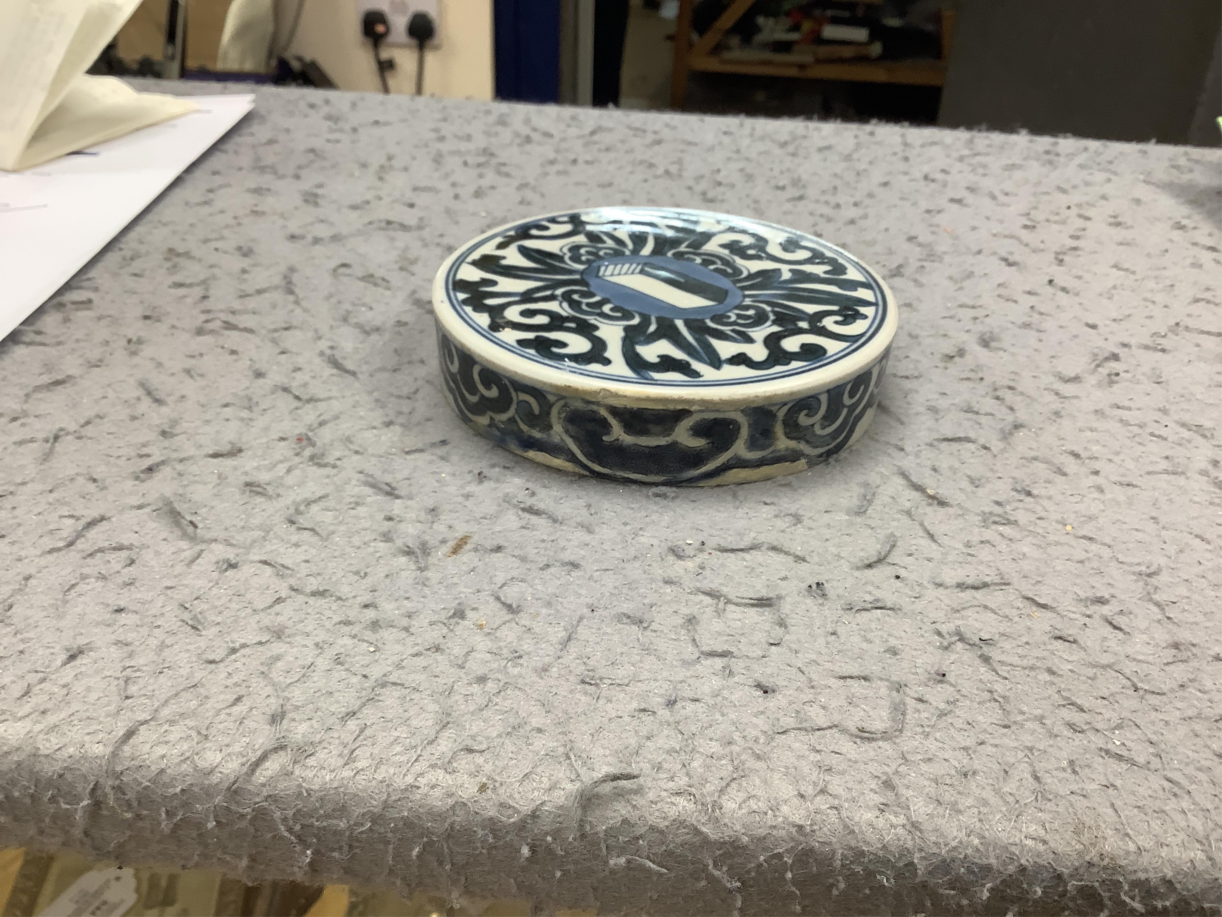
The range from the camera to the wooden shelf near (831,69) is 288 cm.
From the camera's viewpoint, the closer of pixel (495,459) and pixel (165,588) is pixel (165,588).
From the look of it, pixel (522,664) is 65 cm from the camera.
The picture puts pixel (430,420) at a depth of 83 cm.
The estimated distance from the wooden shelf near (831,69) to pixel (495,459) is 235 cm.
